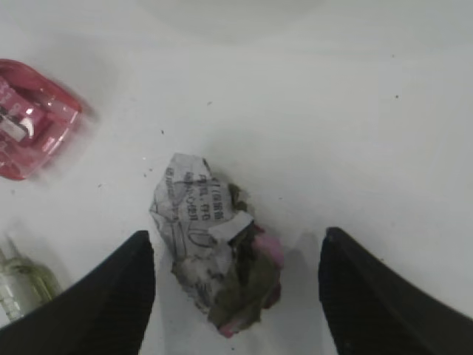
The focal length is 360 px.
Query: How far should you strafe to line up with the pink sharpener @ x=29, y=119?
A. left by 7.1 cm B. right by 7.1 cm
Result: A
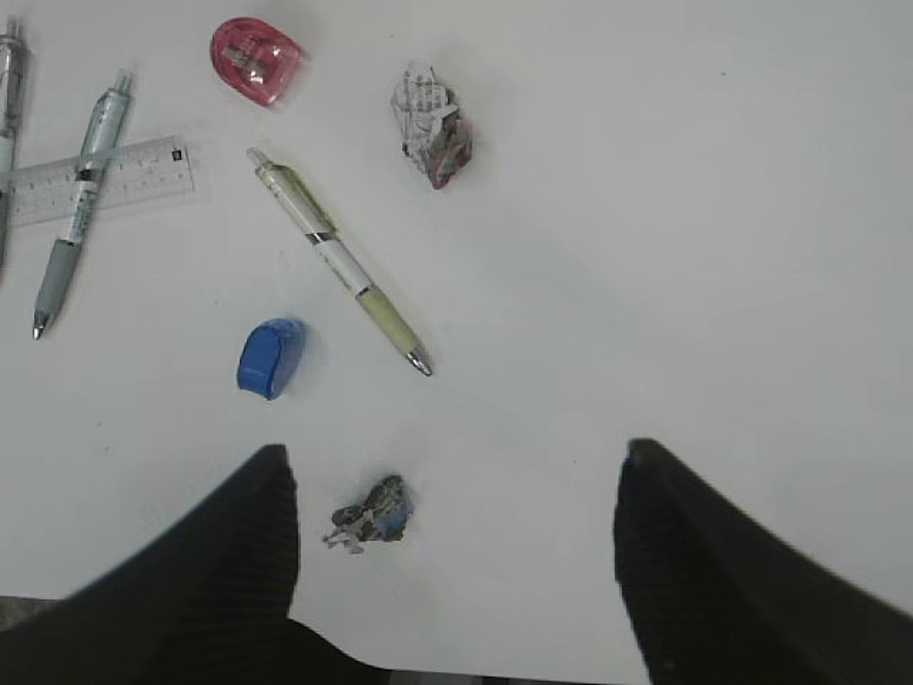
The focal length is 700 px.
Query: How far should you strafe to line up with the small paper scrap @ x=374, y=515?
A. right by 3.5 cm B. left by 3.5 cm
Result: B
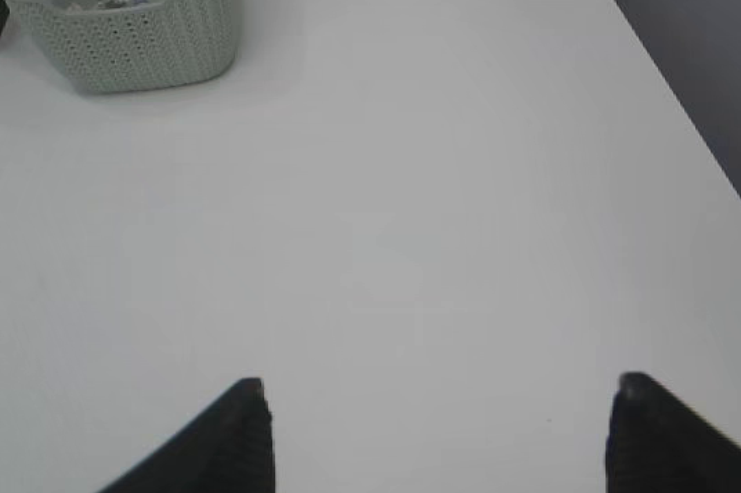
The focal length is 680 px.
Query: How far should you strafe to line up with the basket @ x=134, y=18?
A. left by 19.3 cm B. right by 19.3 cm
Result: A
